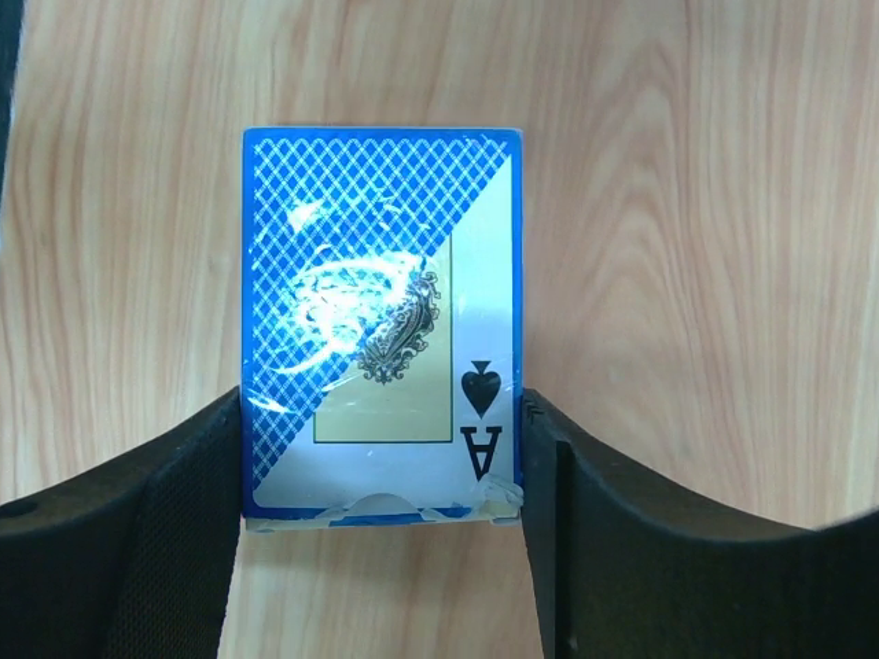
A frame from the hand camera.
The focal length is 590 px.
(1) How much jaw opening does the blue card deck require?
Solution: 0.06 metres
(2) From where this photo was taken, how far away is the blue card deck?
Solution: 0.14 metres
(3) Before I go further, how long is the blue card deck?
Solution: 0.09 metres
